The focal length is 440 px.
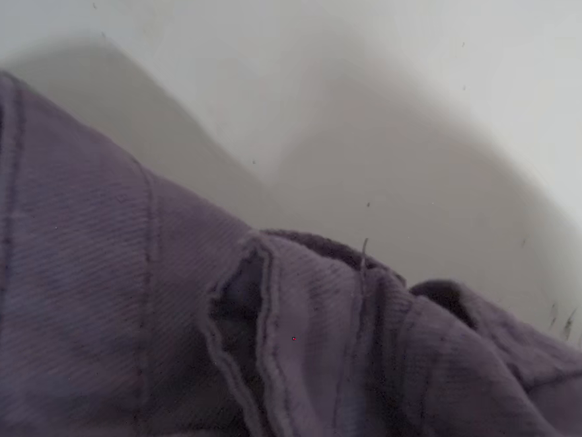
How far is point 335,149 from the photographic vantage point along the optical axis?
16.2 cm

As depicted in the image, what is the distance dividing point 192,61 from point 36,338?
0.308ft

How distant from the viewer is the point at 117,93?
143mm

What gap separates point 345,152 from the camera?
163mm

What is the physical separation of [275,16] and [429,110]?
0.07 m

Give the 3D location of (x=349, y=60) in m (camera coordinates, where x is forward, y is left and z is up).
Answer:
(0.168, -0.022, 0.055)

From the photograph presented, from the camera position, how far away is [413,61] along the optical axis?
6.90 inches

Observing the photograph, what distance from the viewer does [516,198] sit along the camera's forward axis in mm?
182

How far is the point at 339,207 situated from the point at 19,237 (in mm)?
99

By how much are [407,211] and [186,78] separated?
9.0cm

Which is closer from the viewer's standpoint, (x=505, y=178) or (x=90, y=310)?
(x=90, y=310)

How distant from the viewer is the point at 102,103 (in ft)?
0.46

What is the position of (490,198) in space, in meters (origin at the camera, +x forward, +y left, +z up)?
(0.179, -0.081, 0.008)

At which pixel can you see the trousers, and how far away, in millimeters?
(79,361), 98 millimeters

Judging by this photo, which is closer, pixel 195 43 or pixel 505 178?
pixel 195 43

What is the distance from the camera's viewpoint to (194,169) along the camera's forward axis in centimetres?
14.7

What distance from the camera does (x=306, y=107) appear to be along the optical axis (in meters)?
0.16

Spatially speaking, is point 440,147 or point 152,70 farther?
point 440,147
